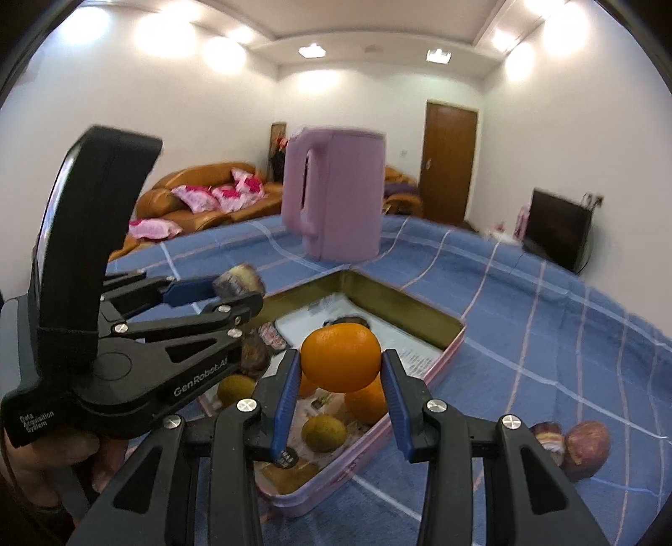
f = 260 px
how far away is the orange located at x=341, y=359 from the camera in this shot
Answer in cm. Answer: Roughly 10.8 centimetres.
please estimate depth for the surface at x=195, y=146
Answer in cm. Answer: Roughly 241.1 centimetres.
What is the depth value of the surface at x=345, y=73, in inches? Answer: Roughly 126.7 inches.
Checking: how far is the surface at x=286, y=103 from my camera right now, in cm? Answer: Roughly 365.1 centimetres.
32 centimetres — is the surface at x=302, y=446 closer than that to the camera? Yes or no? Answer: Yes.
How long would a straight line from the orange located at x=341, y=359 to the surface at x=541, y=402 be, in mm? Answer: Roughly 213 millimetres.
